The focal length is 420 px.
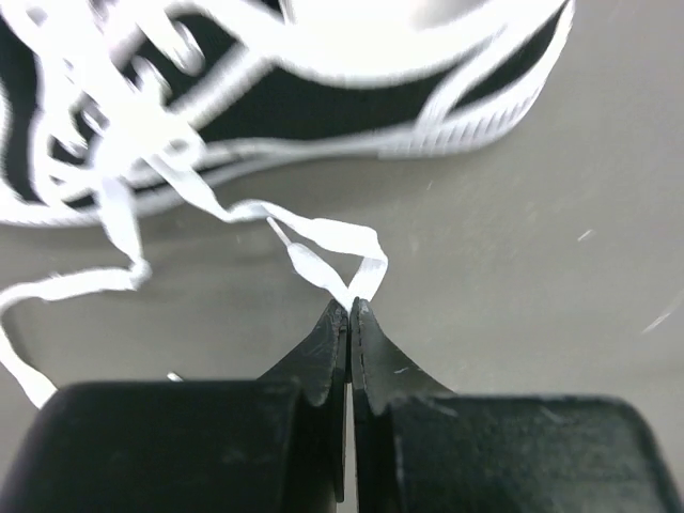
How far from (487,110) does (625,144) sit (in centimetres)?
8.8

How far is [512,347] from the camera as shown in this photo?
0.189 m

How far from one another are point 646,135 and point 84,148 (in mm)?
221

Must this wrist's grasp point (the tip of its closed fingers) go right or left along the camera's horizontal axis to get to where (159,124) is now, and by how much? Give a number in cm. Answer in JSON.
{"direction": "left", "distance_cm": 5.2}

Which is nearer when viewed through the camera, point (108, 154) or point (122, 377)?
point (108, 154)

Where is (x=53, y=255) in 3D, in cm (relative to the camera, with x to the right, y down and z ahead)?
(-13.6, -0.1, 19.1)

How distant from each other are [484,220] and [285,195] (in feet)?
0.292

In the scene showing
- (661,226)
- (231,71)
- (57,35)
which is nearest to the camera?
(231,71)

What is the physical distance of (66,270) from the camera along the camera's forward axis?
191 mm

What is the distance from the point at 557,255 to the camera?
0.608 ft

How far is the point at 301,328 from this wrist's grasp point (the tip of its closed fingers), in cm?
4.8

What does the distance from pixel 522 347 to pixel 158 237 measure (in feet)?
0.566

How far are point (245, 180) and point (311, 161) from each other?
31 mm

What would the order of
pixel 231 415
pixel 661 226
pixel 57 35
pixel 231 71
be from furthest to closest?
pixel 661 226
pixel 57 35
pixel 231 71
pixel 231 415

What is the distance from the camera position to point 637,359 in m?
0.188

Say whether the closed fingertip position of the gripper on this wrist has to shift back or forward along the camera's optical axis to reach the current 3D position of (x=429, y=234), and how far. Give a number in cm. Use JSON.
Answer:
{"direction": "forward", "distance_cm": 3.7}

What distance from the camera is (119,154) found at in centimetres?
11.2

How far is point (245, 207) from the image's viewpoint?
0.187 metres

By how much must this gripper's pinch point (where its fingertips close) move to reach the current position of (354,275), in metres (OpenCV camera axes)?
(0.002, -0.011, 0.038)

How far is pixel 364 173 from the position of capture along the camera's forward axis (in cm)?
18.5

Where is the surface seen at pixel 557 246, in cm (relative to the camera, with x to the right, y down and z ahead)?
(9.4, -0.5, 18.5)

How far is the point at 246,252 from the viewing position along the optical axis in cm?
18.8

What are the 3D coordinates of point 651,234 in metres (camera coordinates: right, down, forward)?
(0.135, -0.010, 0.184)

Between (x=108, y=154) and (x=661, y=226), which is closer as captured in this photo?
(x=108, y=154)

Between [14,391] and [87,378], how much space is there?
3.6 cm

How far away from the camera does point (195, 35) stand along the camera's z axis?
0.333 ft
